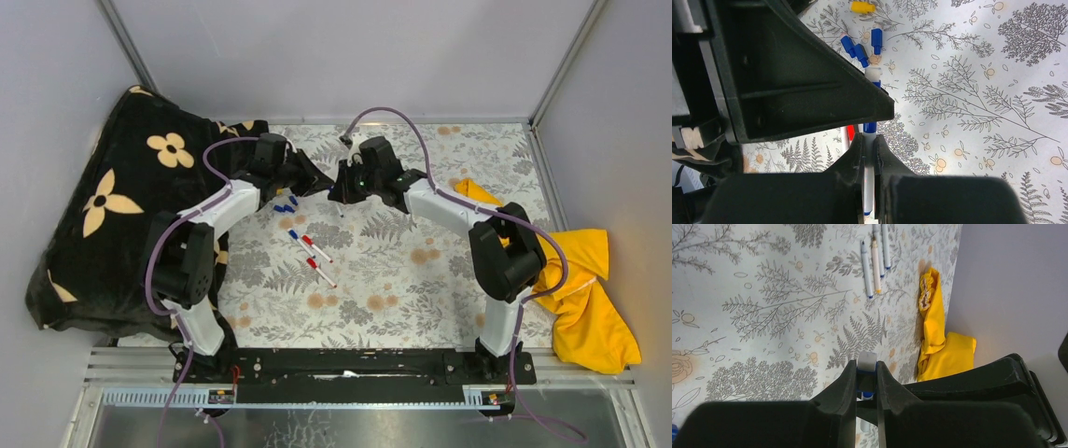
Input: Work out which of the spot at (x=996, y=167) and the spot at (x=839, y=31) is closer to the camera. Use a full sentence.
Output: For the spot at (x=996, y=167) versus the spot at (x=839, y=31), closer to the camera is the spot at (x=996, y=167).
Input: Say the depth of the spot at (x=967, y=22). (in mm) Use a full sentence.
Output: Relative to the camera, the spot at (x=967, y=22) sits at a depth of 233 millimetres.
Input: Using depth, how far is the spot at (x=835, y=56) from the spot at (x=839, y=31) in mm? Use a full sentence.
Output: As the crow flies, the spot at (x=835, y=56) to the spot at (x=839, y=31) is 235 millimetres.
Input: Please report the distance between the lens and the spot at (x=823, y=119). (in mm) Use a full sentence.
Output: The depth at the spot at (x=823, y=119) is 114 millimetres.
Input: Can you tell how far the spot at (x=1029, y=177) is from the camera in mm? Use a full sentence.
Output: Relative to the camera, the spot at (x=1029, y=177) sits at a depth of 205 millimetres.
Input: What distance separates the spot at (x=835, y=56) from the camera in mm? Use a full sentence.
Output: Along the camera's viewing axis, the spot at (x=835, y=56) is 105 millimetres out.
